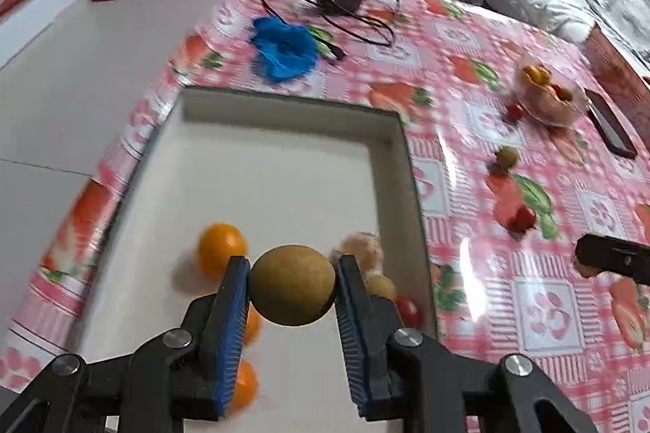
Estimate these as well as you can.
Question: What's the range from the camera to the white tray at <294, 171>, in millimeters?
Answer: About 320 mm from the camera.

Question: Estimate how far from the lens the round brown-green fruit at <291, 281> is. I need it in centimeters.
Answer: Maybe 10.2 cm.

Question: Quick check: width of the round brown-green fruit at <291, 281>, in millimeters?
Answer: I'd estimate 25 mm.

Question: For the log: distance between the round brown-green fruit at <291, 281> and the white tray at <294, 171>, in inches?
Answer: Straight line: 8.7 in.

